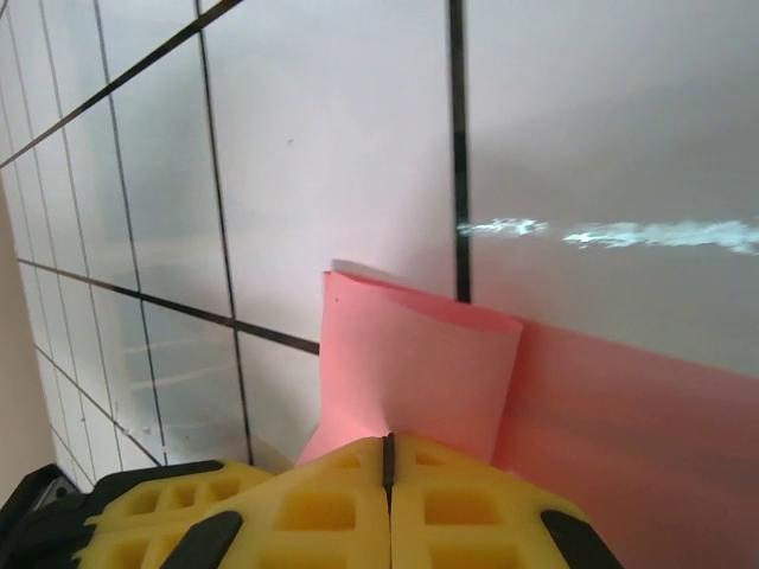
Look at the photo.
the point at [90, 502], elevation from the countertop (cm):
5
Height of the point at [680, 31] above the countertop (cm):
0
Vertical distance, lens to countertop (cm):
8
